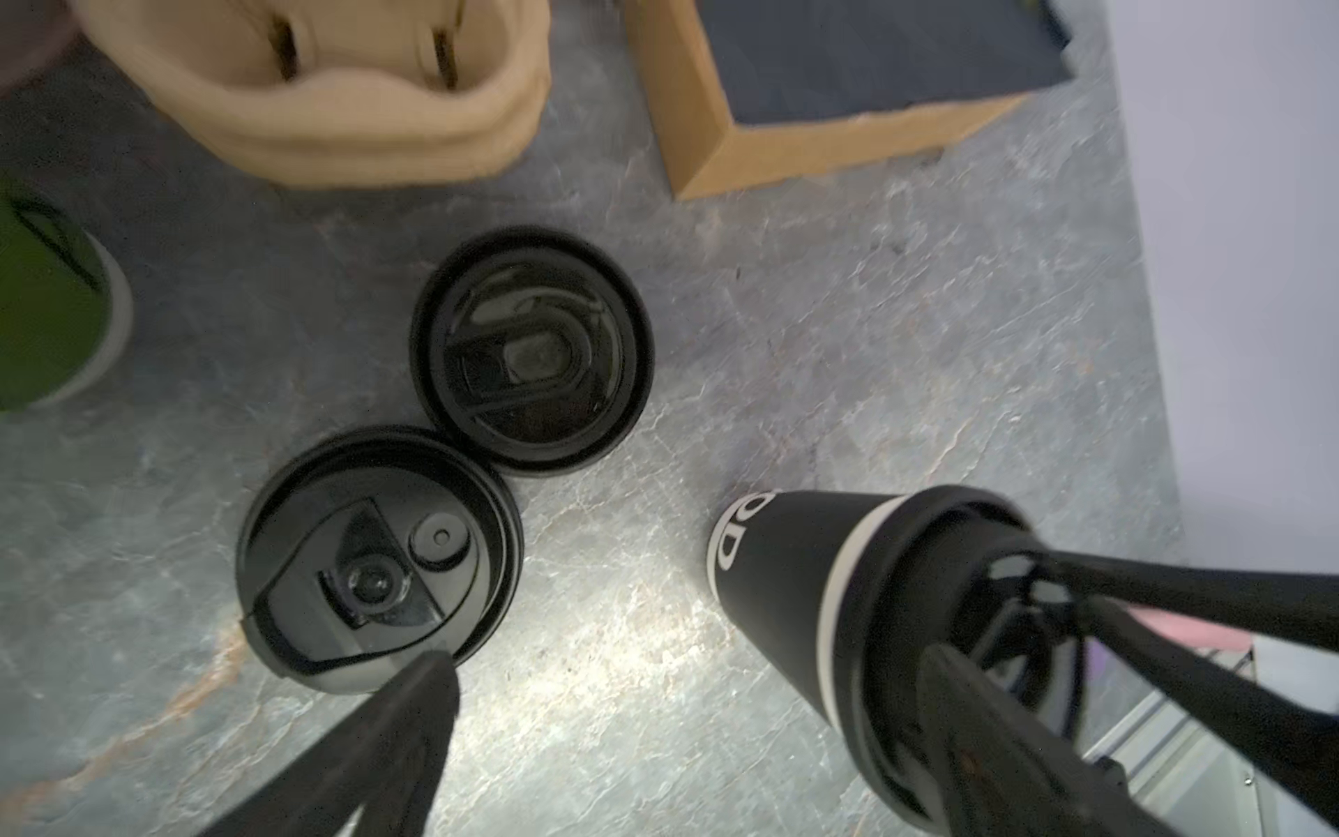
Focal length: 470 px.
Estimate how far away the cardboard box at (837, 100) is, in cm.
23.2
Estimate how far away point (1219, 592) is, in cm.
10.8
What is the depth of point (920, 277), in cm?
28.3
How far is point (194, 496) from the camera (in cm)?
15.8
